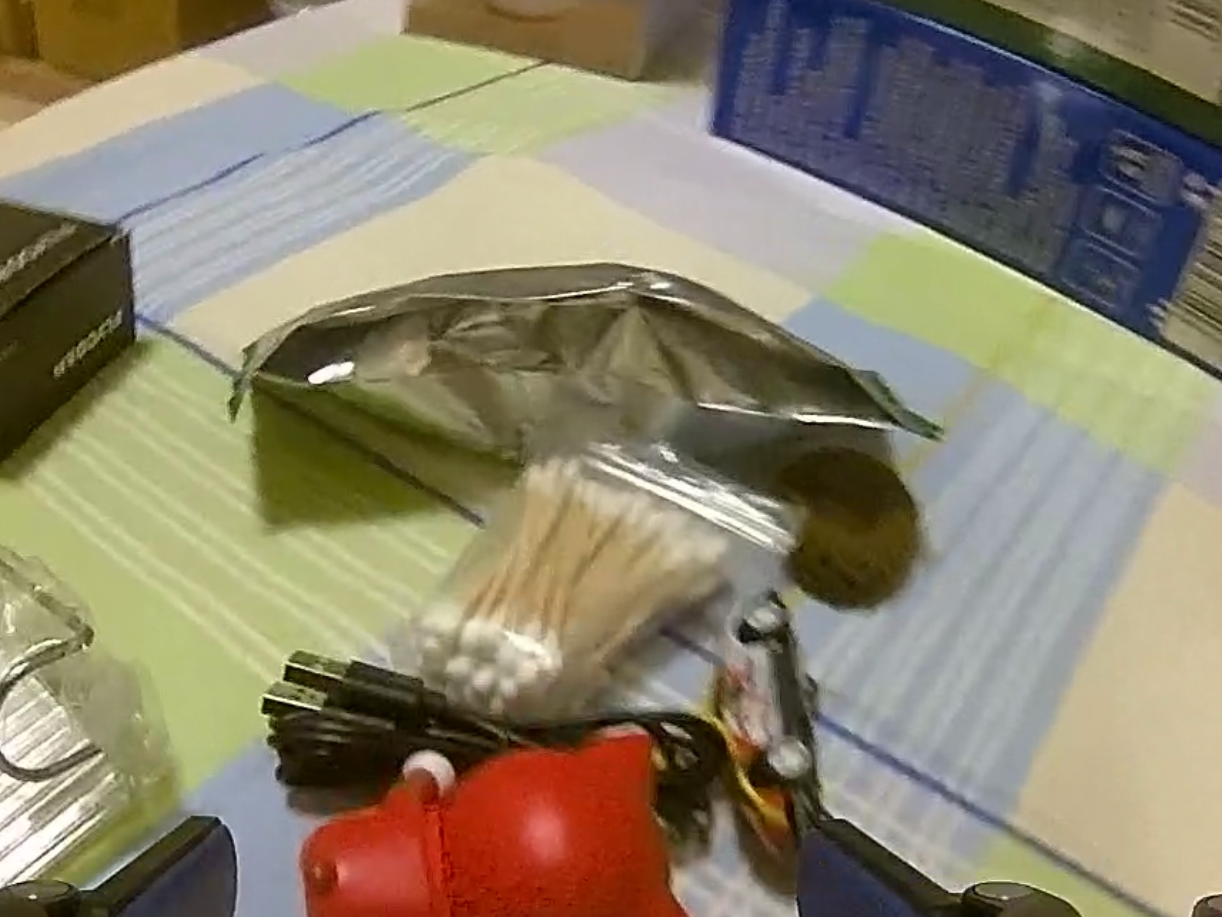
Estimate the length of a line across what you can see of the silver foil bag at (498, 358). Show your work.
Actual span ≈ 15.3 cm
Edges: (250, 347), (876, 376)
Apparent span = sqrt((876 - 250)^2 + (376 - 347)^2) = 627 px
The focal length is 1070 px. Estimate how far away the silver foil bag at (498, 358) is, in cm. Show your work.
Distance from the camera = focal length * actual span / apparent span = 1070 * 15.3 / 627 = 26.1 cm
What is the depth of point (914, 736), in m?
0.237
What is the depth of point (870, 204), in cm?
42.4
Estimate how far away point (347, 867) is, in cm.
17.0
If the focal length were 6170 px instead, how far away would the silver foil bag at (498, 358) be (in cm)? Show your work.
Distance from the camera = focal length * actual span / apparent span = 6170 * 15.3 / 627 = 150.6 cm
